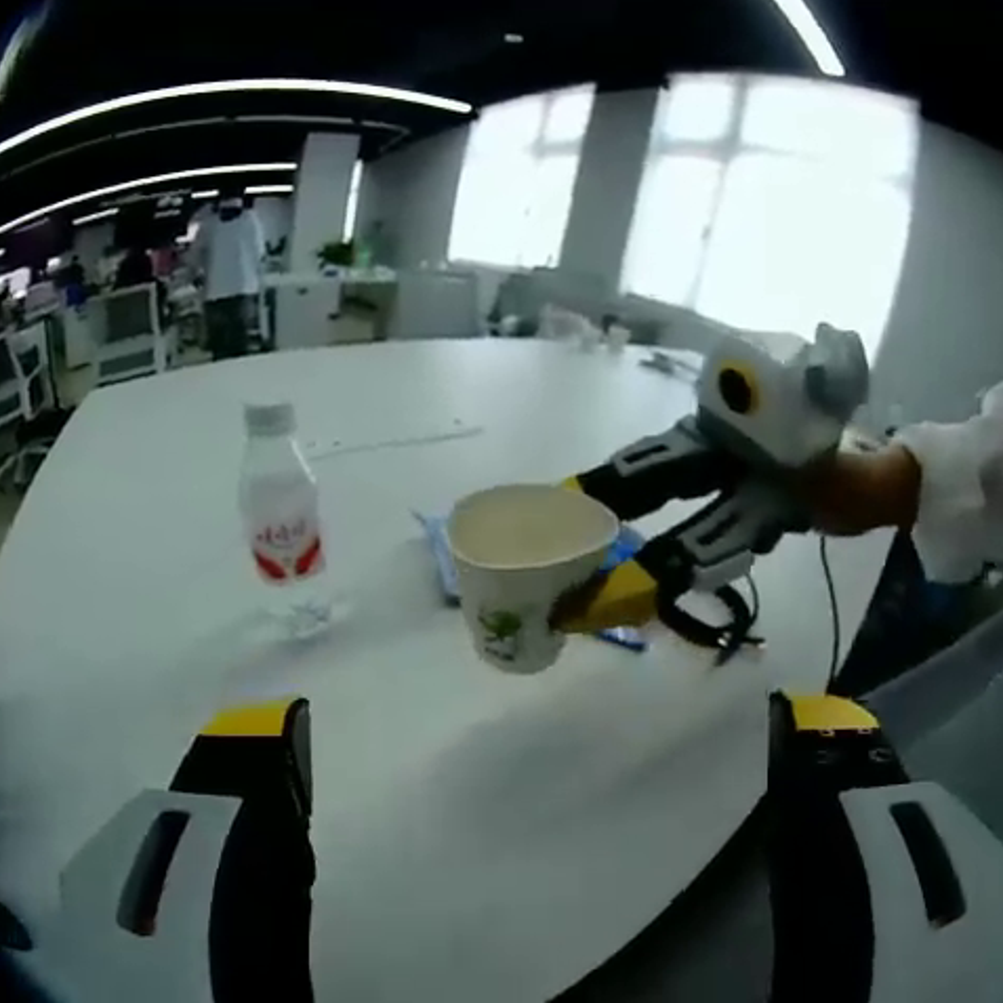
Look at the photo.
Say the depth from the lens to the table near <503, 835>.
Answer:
~8.1 inches.
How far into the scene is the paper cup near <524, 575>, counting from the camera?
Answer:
~7.1 inches.
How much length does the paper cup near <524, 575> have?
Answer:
~3.6 inches.
